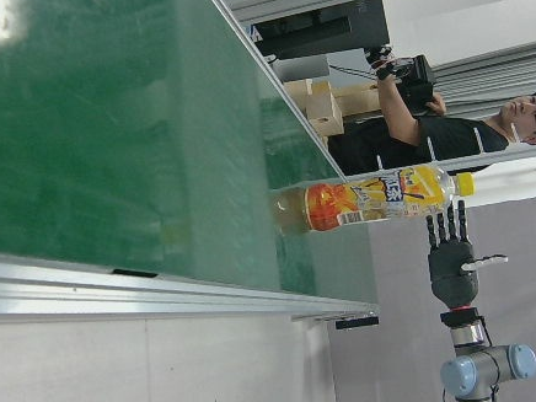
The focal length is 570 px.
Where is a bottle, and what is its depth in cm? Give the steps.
Position in the image: (418, 191)
Edge pixels: (371, 175), (378, 219)
Apparent size = sqrt((378 - 371)^2 + (219 - 175)^2) = 45 px
Physical size ≈ 6.2 cm
Depth = focal length * physical size / apparent size = 570 * 6.2 / 45 = 78.5 cm
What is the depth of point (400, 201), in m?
0.757
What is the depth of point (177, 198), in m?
0.349
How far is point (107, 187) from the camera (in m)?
0.270
